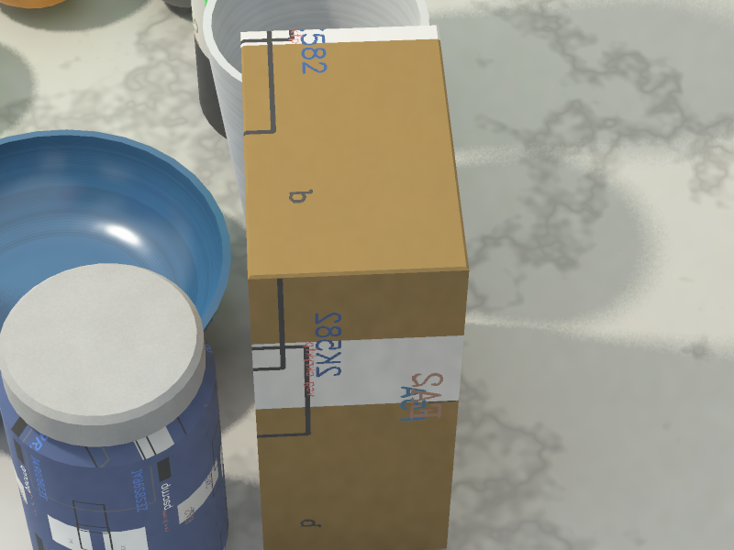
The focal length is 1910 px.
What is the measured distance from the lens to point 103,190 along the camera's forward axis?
0.750 meters

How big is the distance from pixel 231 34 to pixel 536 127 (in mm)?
158

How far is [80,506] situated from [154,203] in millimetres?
184

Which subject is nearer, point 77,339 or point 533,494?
point 77,339

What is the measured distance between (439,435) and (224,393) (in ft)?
0.401

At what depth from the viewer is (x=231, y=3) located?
2.260ft

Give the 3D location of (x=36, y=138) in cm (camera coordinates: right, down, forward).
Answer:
(-12.9, -5.3, 74.4)

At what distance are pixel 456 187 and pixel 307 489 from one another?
0.407 feet

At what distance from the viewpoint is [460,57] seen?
0.821 meters

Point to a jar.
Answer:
[113, 413]

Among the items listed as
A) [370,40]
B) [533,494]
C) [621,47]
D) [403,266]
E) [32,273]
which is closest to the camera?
[403,266]

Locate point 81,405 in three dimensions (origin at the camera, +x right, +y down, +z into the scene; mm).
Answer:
(-84, 38, 561)

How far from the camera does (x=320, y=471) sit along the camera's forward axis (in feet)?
2.039

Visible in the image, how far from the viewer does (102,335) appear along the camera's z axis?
1.894 feet

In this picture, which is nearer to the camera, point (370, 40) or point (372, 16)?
point (370, 40)

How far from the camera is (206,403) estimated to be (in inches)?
23.06

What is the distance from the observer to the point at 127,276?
593 mm

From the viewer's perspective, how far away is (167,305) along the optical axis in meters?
0.585
